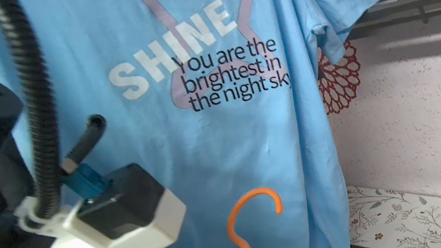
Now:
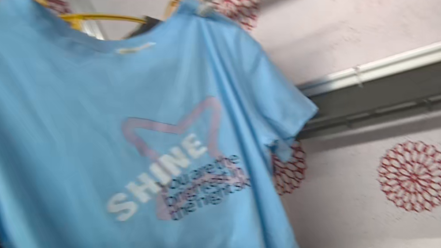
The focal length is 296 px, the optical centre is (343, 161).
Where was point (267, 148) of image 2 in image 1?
[314, 36]
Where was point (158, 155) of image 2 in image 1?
[175, 22]
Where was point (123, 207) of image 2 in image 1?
[131, 82]
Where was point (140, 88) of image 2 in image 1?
out of view
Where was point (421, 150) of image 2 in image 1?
out of view
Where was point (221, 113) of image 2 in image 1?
out of view
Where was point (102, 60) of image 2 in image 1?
out of view
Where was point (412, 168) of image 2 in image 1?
out of view
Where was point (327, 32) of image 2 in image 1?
out of view
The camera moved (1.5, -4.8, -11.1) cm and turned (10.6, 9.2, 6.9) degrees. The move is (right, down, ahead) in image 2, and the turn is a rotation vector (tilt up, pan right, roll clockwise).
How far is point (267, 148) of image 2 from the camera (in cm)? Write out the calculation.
Match in image 1: (314, 36)
Lens distortion: small, but non-square pixels can throw off triangulation
Depth ≈ 50.4 cm
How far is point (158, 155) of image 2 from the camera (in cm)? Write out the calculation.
Match in image 1: (175, 22)
Lens distortion: small, but non-square pixels can throw off triangulation
Depth ≈ 41.0 cm
